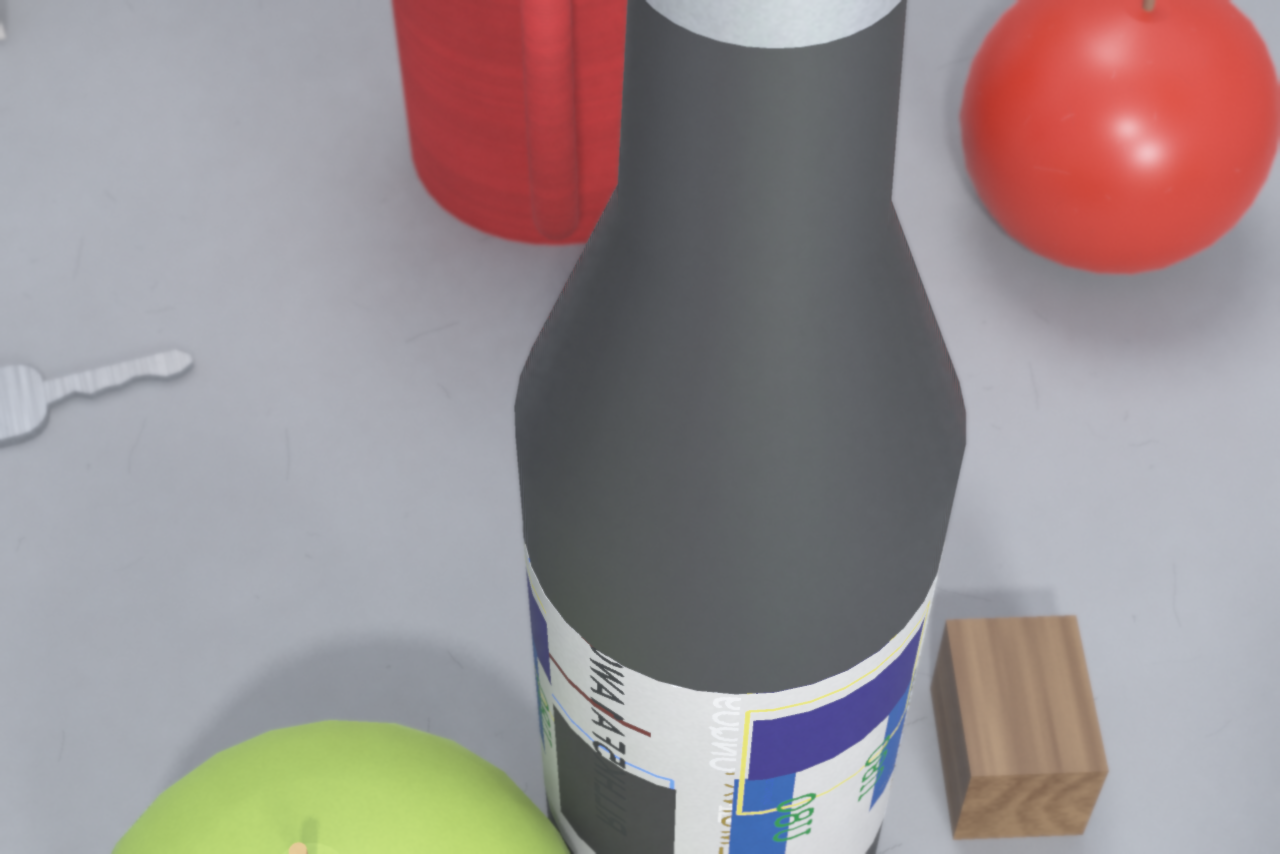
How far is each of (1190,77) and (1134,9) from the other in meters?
0.020

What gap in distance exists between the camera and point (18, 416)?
1.403ft

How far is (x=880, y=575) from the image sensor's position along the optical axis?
0.245 m

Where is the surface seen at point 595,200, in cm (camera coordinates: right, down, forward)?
(-1.0, -5.3, 45.3)

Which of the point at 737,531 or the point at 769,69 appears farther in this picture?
the point at 737,531

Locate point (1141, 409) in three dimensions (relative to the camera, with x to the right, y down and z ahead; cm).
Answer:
(11.2, -0.4, 43.3)

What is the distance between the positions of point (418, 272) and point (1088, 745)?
19.5cm

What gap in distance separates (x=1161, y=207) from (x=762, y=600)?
0.695ft

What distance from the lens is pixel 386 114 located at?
49.0cm

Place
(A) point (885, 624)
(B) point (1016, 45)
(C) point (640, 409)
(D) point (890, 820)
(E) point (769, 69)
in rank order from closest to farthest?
(E) point (769, 69) → (C) point (640, 409) → (A) point (885, 624) → (D) point (890, 820) → (B) point (1016, 45)

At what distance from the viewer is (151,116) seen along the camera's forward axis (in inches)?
19.29

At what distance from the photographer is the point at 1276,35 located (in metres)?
0.508

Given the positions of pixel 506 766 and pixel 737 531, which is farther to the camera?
pixel 506 766

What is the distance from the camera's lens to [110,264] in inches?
18.08

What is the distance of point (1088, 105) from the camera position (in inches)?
16.15

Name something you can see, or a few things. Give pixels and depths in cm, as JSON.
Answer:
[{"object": "block", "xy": [1017, 727], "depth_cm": 35.5}]

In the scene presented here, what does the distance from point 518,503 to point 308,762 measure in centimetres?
12.7

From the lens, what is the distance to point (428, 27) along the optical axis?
423 mm
